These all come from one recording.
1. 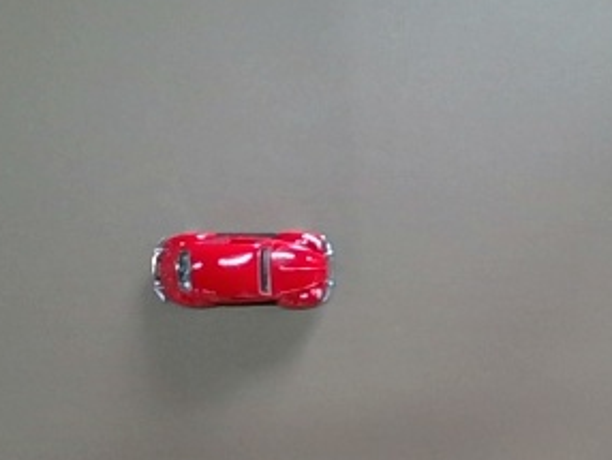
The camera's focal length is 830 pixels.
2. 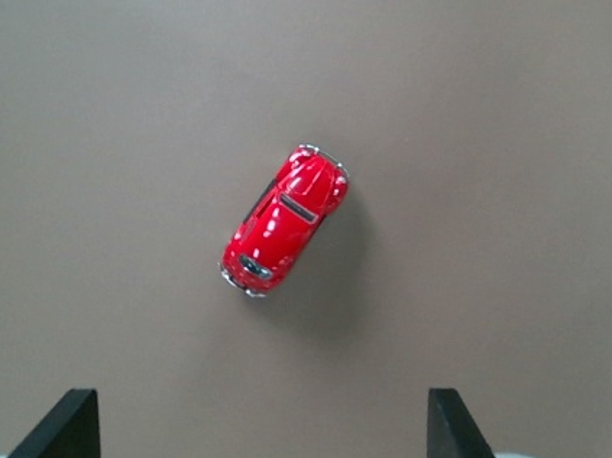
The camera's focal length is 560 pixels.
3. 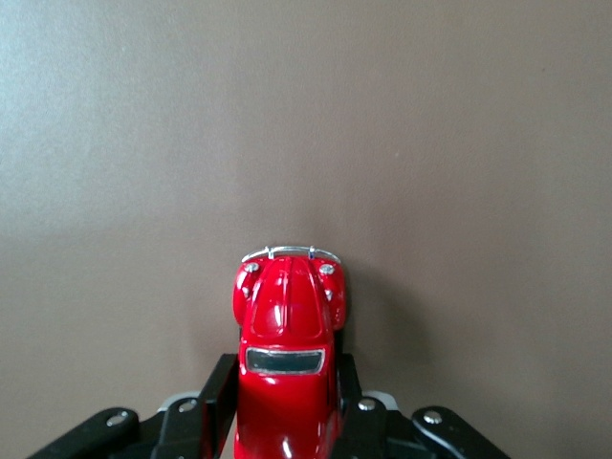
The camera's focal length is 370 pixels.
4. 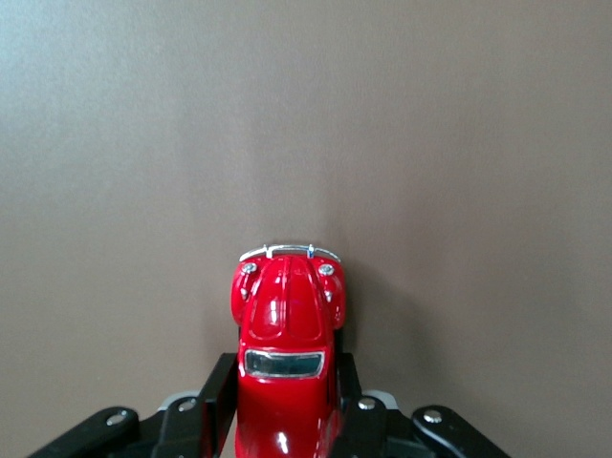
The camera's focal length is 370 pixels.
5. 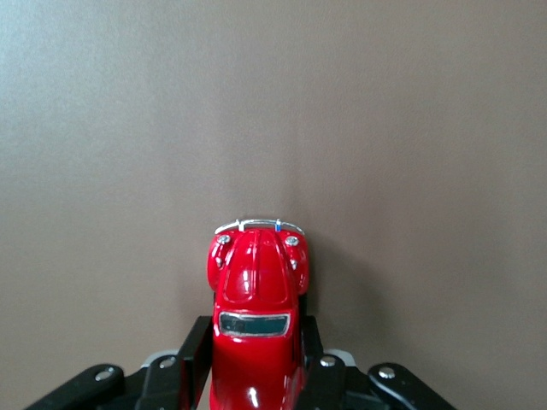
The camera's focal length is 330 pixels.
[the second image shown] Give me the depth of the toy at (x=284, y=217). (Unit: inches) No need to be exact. That's 14 inches.
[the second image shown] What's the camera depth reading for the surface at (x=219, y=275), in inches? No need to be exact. It's 16 inches away.
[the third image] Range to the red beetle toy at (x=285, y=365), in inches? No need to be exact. It's about 5 inches away.
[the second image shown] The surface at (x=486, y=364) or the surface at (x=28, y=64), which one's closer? Pretty sure it's the surface at (x=28, y=64).
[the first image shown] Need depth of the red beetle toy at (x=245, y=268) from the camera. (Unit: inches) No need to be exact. Close to 20 inches.
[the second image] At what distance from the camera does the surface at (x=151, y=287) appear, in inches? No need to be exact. Somewhere near 16 inches.
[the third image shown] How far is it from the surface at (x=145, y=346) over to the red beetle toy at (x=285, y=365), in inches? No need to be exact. Around 3 inches, point to point.
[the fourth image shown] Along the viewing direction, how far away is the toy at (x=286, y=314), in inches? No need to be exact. Around 5 inches.
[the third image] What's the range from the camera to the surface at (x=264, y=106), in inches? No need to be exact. That's 7 inches.
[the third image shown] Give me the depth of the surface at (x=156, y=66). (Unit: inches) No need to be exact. It's 7 inches away.
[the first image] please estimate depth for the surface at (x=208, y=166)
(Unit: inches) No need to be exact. It's about 21 inches away.
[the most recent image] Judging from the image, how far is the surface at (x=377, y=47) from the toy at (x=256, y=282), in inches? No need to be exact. Best guess: 5 inches.
